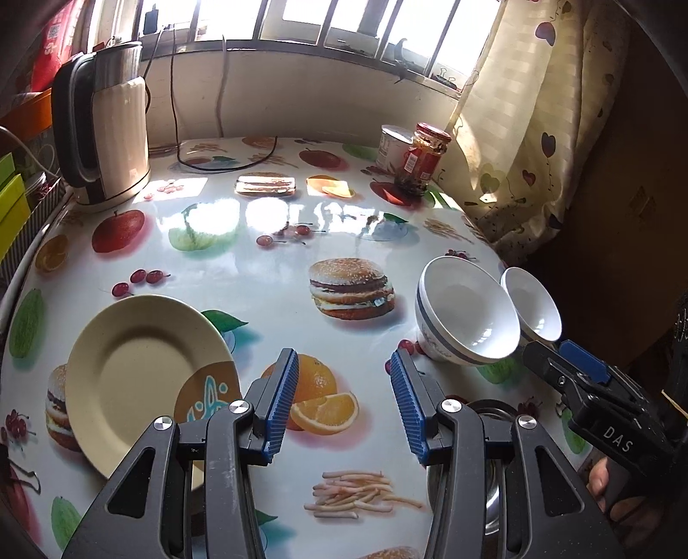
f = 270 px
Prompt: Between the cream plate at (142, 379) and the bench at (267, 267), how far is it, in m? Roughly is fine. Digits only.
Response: 0.17

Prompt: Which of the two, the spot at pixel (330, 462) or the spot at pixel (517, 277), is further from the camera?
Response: spot at pixel (517, 277)

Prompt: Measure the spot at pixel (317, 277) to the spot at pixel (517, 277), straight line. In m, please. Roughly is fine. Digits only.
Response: 0.26

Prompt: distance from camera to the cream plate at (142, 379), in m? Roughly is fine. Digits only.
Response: 0.14

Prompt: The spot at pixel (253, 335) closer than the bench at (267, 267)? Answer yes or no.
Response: Yes.

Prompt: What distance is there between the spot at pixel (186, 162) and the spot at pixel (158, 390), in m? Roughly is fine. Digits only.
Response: 0.39

